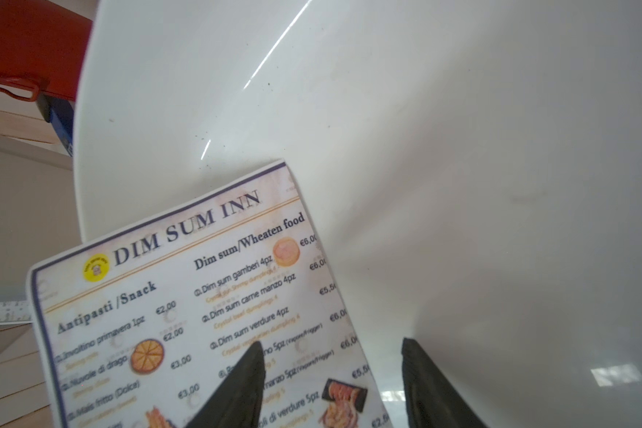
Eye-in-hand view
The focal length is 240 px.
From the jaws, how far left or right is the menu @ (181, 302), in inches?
3.1 inches to the left
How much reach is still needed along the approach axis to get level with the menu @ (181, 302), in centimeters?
roughly 2.9 centimeters
